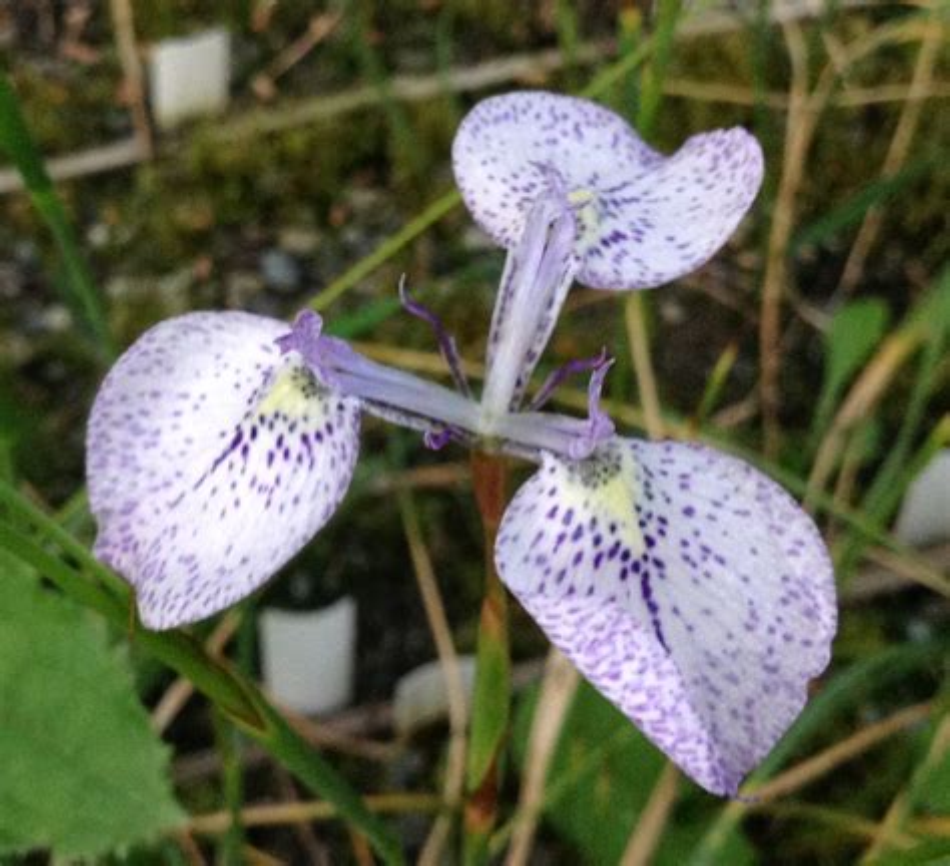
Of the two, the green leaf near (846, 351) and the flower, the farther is the green leaf.
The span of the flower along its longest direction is 68 millimeters.
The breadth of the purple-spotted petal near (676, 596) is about 25 millimeters.
